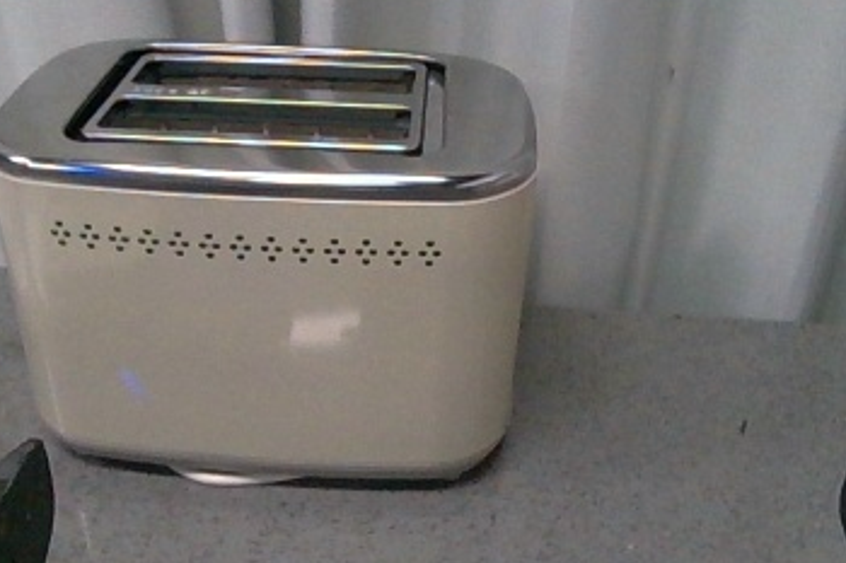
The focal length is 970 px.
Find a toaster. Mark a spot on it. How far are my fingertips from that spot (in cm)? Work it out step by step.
Where the fingertips would meet: at (424, 467), depth ~ 10.0 cm
Toaster: at (269, 240), depth ~ 41.0 cm
Forward = object depth - fingertip depth = 41.0 - 10.0 = 31.0 cm
Right of the fingertips ~ -4.2 cm
Down from the fingertips ~ -2.7 cm
Distance = sqrt(forward**2 + right**2 + down**2) = sqrt(31.0**2 + (-4.2)**2 + (-2.7)**2) = 31.4 cm
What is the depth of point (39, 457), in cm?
9.6
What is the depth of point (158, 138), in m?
0.424
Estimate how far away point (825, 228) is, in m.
0.586
